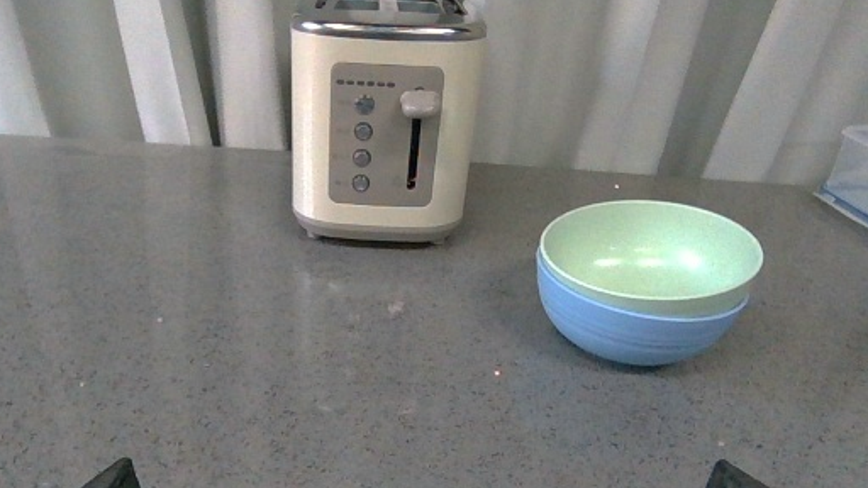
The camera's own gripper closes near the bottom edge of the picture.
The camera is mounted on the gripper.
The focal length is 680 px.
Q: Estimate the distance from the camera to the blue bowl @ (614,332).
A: 41.6 cm.
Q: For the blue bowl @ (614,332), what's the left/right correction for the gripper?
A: Right: 15.3 cm.
